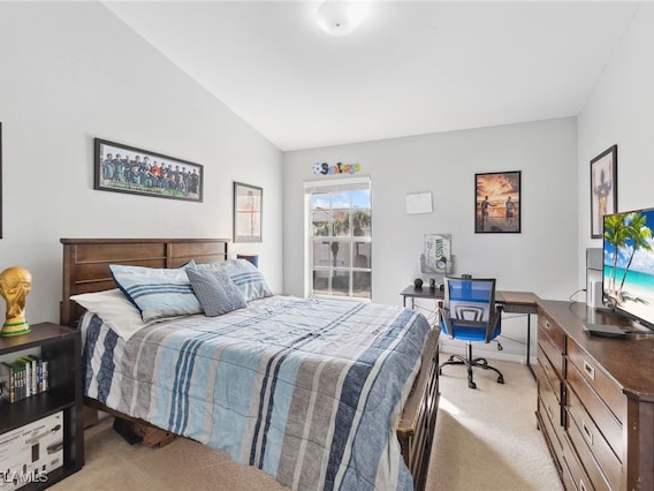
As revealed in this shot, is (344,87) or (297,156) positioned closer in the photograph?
(344,87)

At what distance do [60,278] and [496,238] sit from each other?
384 centimetres

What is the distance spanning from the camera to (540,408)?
215 cm

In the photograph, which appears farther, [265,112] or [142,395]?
[265,112]

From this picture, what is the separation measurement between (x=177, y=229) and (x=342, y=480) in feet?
8.28

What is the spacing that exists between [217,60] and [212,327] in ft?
7.40

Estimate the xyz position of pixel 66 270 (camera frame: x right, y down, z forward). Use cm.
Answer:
(-169, 16, 214)

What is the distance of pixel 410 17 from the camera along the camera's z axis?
209 cm

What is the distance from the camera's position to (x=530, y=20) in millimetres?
2009

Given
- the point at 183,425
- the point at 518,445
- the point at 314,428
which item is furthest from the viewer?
the point at 518,445

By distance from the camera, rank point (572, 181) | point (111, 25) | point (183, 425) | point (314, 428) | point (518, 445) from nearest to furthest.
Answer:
point (314, 428) < point (183, 425) < point (518, 445) < point (111, 25) < point (572, 181)

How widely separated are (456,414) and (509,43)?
8.97 ft

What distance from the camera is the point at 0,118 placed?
6.32 feet

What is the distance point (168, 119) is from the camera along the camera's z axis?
2.89 meters

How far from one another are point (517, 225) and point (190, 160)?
3.39 m

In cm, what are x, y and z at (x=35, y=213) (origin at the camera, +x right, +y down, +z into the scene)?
(-184, -20, 208)

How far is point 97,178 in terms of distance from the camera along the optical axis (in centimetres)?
239

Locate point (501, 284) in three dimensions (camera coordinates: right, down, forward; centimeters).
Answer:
(189, 42, 339)

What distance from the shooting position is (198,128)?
3.17m

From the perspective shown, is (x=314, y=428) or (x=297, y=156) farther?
(x=297, y=156)

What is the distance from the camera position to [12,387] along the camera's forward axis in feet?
5.99

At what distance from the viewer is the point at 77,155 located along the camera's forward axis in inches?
90.2

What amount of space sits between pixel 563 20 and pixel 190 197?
10.4 ft
